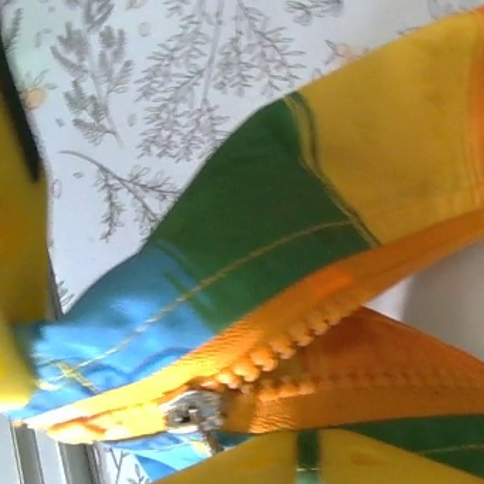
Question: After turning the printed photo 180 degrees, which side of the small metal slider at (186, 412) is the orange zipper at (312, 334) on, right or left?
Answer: Left

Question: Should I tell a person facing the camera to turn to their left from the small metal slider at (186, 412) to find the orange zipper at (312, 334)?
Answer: Yes

